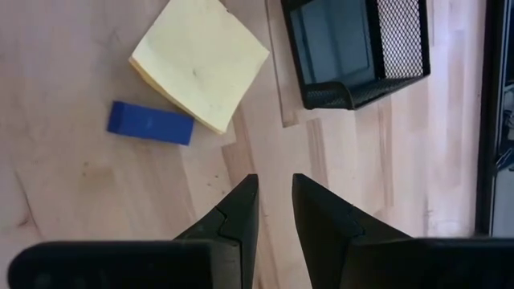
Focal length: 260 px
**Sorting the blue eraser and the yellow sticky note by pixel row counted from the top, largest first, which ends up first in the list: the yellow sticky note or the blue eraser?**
the blue eraser

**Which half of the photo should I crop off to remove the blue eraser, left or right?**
left

